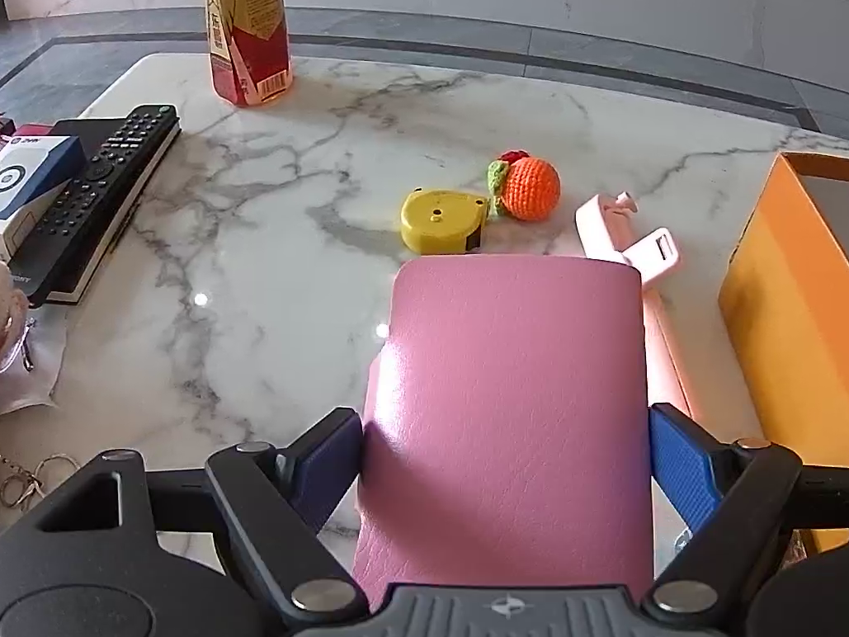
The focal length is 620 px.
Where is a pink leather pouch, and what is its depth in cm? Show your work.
Pixel: (506, 418)
Endpoints: (364, 432), (649, 425)
Size in the image = √((649 − 364)² + (432 − 425)²) = 285 px
Real size ≈ 6.4 cm
Distance from the camera = focal length × real size / size in the image = 620 × 6.4 / 285 = 13.9 cm
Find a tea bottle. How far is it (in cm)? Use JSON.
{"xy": [246, 14], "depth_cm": 43.8}
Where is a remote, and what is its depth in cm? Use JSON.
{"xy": [93, 195], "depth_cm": 35.5}
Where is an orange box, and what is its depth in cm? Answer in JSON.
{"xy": [810, 327], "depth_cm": 27.3}
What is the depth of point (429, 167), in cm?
45.6
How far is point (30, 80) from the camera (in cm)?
133.5
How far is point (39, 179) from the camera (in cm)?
34.0
